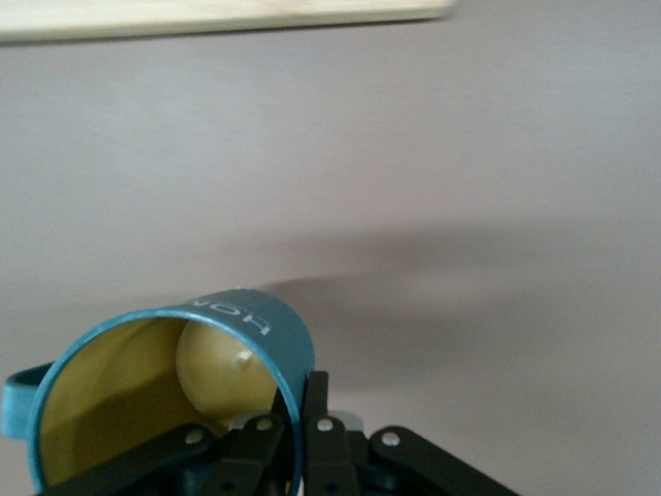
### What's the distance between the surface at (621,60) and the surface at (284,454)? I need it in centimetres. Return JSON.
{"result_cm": 30.8}

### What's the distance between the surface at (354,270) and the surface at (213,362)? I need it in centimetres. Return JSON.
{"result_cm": 10.9}

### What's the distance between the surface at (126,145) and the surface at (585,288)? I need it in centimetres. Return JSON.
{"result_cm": 32.8}

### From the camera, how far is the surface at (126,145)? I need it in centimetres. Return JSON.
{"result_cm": 25.2}

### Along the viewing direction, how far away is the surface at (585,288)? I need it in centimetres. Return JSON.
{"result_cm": 28.4}

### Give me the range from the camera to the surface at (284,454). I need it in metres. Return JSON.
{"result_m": 0.120}

